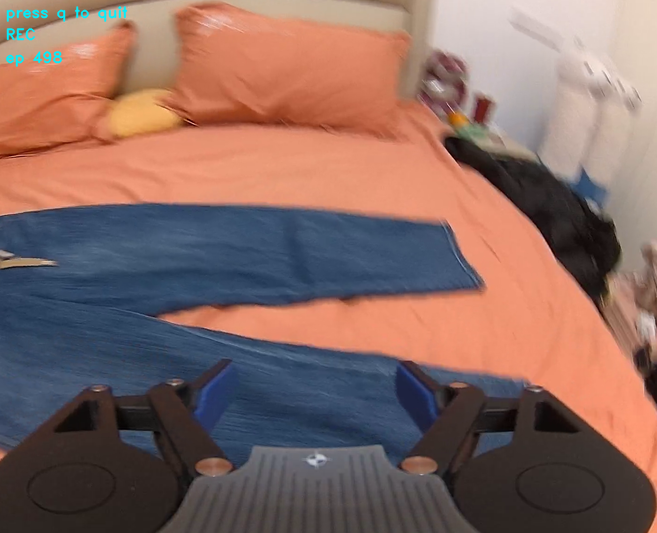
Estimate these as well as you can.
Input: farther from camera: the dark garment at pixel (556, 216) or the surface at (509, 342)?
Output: the dark garment at pixel (556, 216)
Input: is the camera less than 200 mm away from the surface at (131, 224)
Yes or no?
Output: no
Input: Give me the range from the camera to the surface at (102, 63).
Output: 705 mm
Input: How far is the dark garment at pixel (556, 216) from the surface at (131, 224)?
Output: 1087 mm
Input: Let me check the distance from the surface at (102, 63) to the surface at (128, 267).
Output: 742 mm
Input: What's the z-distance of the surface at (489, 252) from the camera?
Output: 567 mm
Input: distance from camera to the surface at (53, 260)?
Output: 414 mm
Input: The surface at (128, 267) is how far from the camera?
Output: 431 mm
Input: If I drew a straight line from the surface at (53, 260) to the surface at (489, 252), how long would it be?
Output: 727 mm
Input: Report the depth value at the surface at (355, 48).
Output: 846 mm
